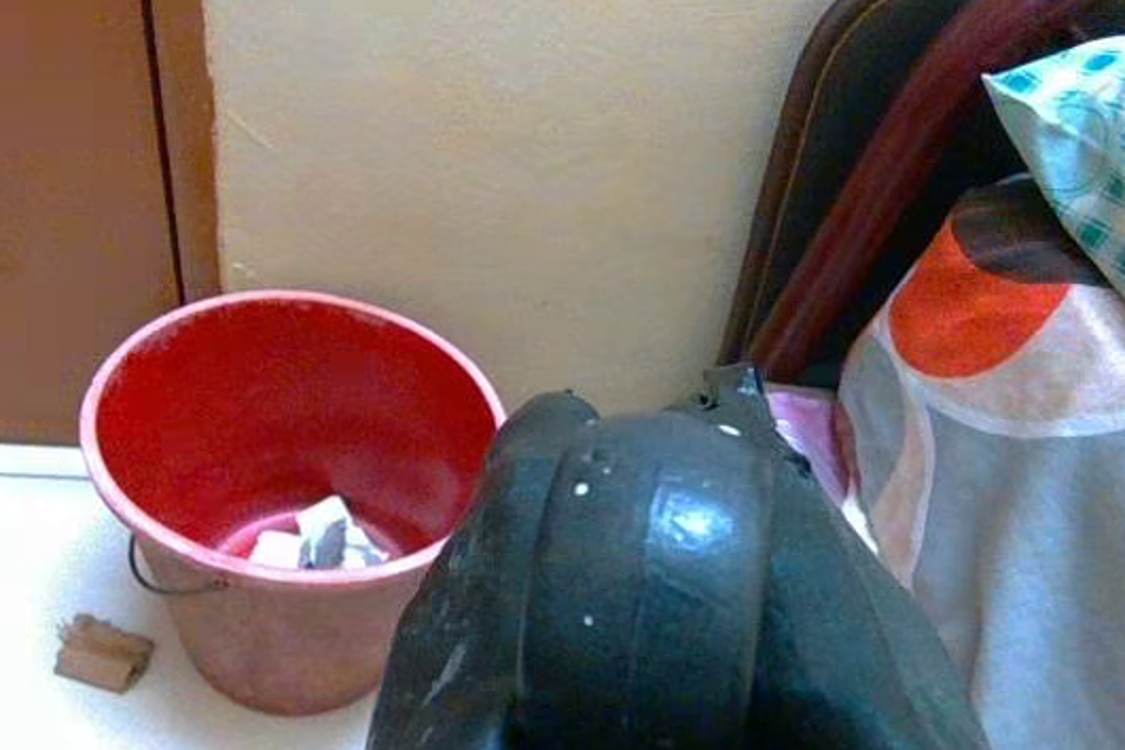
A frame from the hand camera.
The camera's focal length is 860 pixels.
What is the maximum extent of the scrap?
0.076 m.
